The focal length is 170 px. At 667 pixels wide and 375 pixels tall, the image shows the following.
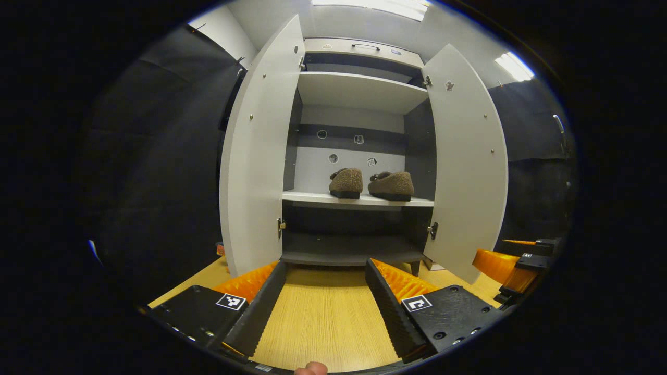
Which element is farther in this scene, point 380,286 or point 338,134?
point 338,134

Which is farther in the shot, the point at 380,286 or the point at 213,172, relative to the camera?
the point at 213,172

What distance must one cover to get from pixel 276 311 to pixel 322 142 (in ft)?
2.382

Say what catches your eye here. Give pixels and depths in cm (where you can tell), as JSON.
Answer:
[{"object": "shoe cabinet", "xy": [359, 94], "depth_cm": 55.6}, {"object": "wooden table", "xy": [325, 317]}]

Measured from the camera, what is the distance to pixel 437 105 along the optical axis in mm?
409

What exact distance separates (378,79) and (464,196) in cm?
50.3

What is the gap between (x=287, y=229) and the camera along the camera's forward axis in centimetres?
69.3

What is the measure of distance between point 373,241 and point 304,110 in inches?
27.83

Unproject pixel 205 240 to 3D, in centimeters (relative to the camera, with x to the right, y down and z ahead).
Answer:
(-74.0, 33.4, 72.0)

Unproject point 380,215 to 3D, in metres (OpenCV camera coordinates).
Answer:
(0.219, 0.131, 0.724)

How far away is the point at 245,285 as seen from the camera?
91 mm

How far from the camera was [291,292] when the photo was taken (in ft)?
1.334

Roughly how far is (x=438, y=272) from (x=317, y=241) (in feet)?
1.675

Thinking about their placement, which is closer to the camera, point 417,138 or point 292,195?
point 292,195

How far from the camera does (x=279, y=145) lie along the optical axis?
0.379m

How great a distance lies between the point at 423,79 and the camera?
1.472 feet

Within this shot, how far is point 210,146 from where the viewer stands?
2.575 feet

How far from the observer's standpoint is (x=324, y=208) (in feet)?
2.356
